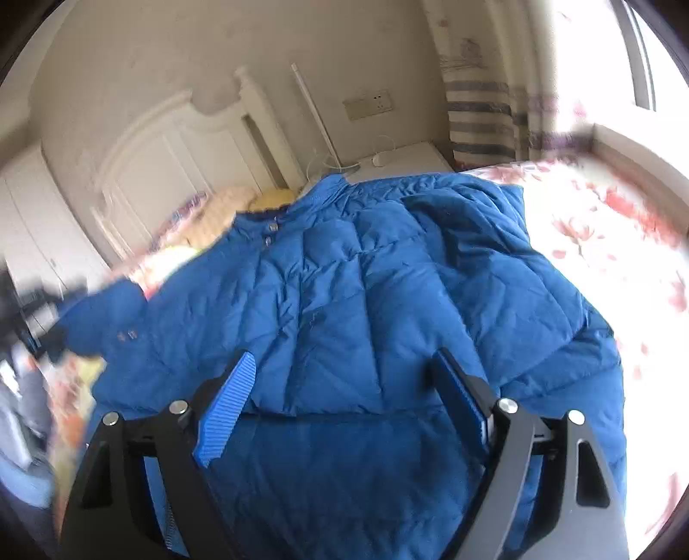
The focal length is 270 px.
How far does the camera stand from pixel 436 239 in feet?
0.610

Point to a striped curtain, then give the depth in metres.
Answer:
(478, 121), 0.545 metres

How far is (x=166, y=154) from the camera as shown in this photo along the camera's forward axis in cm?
95.4

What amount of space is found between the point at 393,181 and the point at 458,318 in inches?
8.72

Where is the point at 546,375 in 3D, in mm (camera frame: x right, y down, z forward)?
(96, 43, 93)

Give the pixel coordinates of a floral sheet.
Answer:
(603, 233)

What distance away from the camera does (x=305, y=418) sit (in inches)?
5.08

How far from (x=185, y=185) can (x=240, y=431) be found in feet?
4.285

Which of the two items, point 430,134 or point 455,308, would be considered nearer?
point 455,308

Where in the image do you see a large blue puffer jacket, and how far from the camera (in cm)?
(345, 293), 17.7 cm

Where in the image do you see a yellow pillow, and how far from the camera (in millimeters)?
(263, 198), 1031 millimeters

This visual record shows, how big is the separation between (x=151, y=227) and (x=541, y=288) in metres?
1.734

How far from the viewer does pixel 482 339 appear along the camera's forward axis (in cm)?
11.9

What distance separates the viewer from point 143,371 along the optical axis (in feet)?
0.642

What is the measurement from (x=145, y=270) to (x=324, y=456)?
553 mm

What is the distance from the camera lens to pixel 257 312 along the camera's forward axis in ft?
0.610

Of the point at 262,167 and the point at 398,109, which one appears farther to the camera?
the point at 262,167

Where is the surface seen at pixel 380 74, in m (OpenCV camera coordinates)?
(0.130, -0.750, 0.732)

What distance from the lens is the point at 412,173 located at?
28.06 inches

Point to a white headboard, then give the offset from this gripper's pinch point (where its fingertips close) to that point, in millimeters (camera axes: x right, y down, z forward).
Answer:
(172, 142), offset (-793, -689, 787)

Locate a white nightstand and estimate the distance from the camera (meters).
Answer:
(405, 160), 0.801 meters

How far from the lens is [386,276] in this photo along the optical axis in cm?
17.4

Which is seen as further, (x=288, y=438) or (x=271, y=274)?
(x=271, y=274)
